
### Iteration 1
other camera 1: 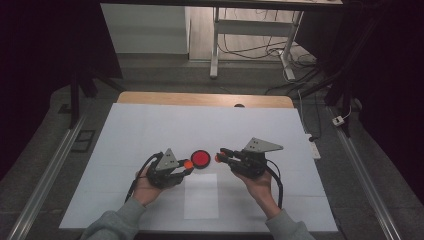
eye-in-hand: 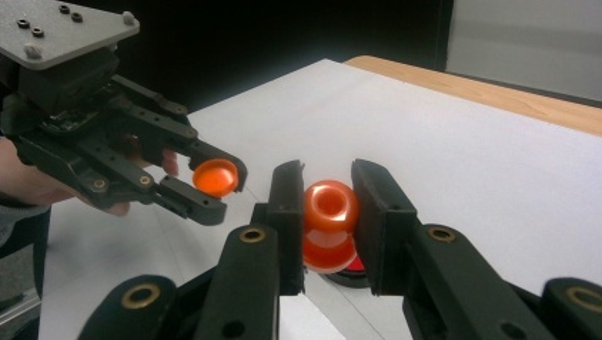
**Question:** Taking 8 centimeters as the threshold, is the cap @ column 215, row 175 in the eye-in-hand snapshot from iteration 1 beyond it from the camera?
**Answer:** yes

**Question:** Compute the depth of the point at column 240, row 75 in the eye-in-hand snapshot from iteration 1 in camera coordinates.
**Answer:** ~60.3 centimeters


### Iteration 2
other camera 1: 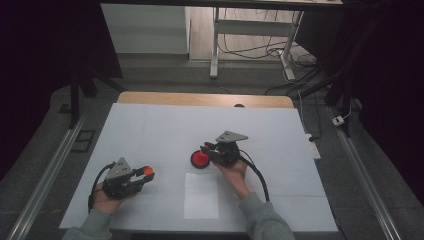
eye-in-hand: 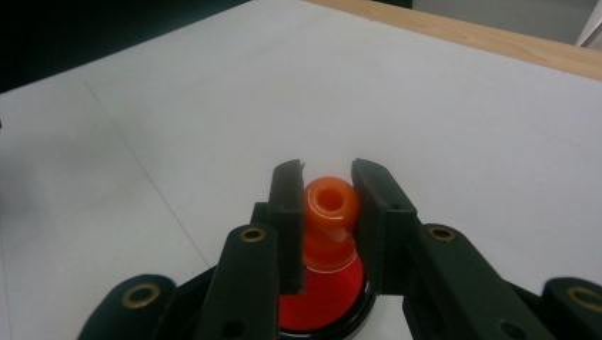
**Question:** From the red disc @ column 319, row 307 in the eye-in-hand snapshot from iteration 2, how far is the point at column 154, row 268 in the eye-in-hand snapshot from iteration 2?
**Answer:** ~9.6 centimeters

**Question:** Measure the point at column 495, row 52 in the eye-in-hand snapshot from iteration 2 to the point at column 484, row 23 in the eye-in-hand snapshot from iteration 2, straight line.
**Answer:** ~133.7 centimeters

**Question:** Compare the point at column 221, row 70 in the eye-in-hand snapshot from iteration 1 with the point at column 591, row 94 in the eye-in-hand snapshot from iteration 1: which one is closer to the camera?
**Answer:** the point at column 221, row 70 in the eye-in-hand snapshot from iteration 1

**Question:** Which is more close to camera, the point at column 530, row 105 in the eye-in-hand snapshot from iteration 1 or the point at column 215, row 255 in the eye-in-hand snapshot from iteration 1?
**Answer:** the point at column 215, row 255 in the eye-in-hand snapshot from iteration 1

